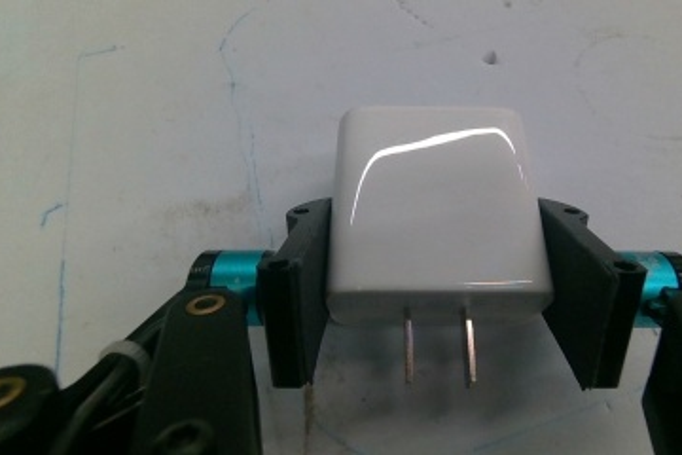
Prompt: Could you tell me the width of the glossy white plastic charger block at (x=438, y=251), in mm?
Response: 44

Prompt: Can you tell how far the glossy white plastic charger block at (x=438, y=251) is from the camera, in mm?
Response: 83

